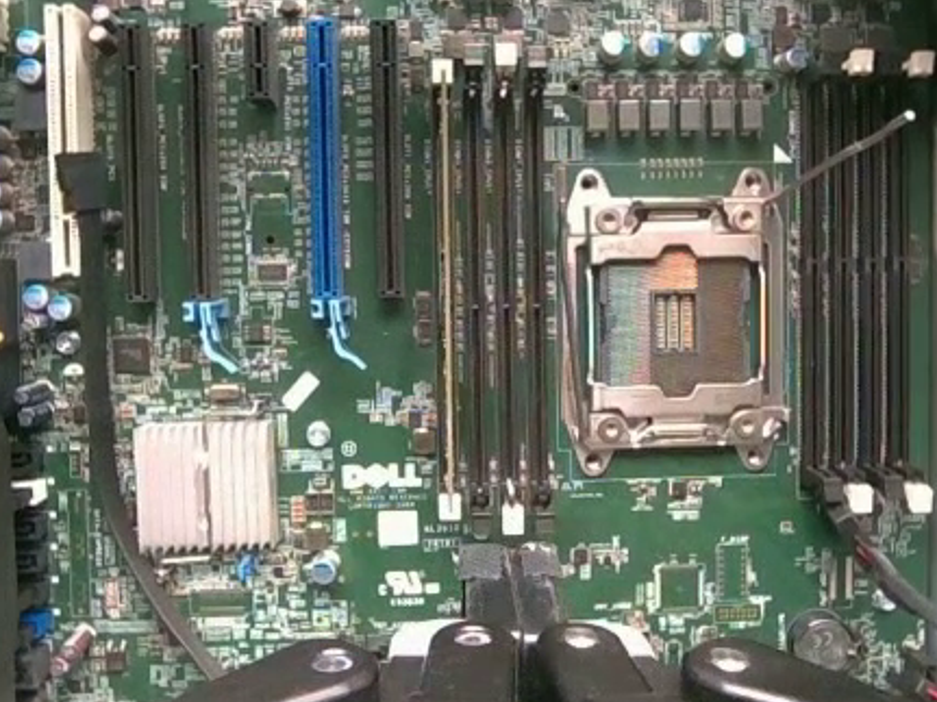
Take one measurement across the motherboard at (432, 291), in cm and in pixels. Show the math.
Physical span ≈ 30.0 cm
Edges: (25, 322), (925, 255)
Span in the image = √((925 − 25)² + (322 − 255)²) = 902 px
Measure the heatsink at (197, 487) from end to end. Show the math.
Physical span ≈ 4.5 cm
Edges: (135, 490), (274, 484)
Span in the image = √((274 − 135)² + (490 − 484)²) = 139 px
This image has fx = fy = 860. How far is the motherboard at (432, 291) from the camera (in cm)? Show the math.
Distance from the camera = focal length × physical span / span in the image = 860 × 30.0 / 902 = 28.6 cm
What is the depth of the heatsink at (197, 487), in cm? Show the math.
Distance from the camera = focal length × physical span / span in the image = 860 × 4.5 / 139 = 27.8 cm
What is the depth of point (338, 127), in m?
0.28
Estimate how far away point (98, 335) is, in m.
0.28
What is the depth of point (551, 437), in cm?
29.0
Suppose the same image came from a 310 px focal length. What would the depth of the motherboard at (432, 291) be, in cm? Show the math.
Distance from the camera = focal length × physical span / span in the image = 310 × 30.0 / 902 = 10.3 cm
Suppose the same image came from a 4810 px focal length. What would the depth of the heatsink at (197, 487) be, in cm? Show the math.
Distance from the camera = focal length × physical span / span in the image = 4810 × 4.5 / 139 = 155.7 cm
